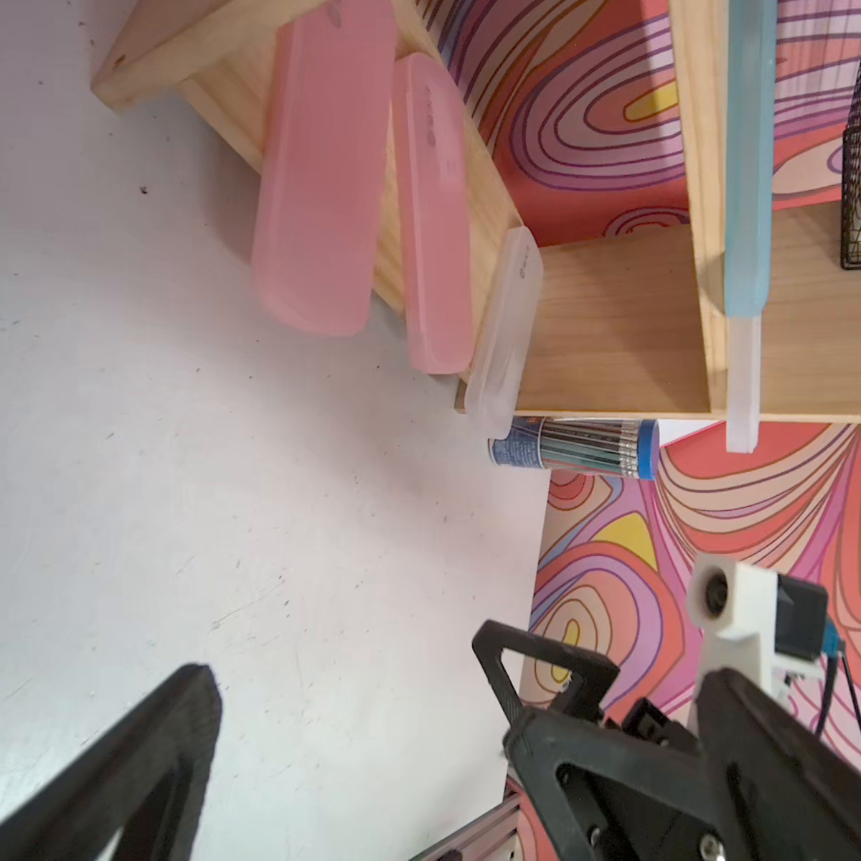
- Which way is the pink case @ 336,49, left or right of the gripper jaws?
- Left.
- What is the distance between the camera and the pink case @ 336,49? Give it in centimeters.
- Around 27.2 centimetres.
